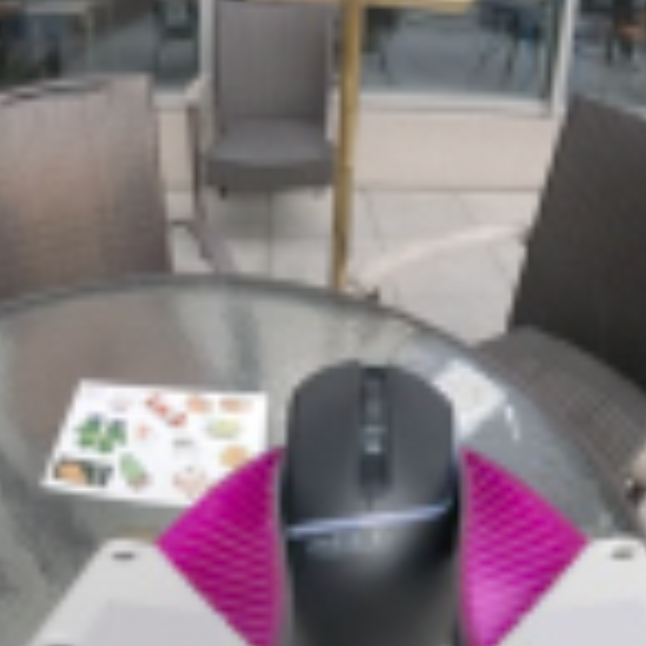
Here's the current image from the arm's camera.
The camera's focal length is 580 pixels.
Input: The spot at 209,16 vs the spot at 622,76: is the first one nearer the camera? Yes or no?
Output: Yes.
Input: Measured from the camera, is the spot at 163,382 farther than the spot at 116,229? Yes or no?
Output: No.
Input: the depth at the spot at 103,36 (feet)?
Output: ~8.4 feet.
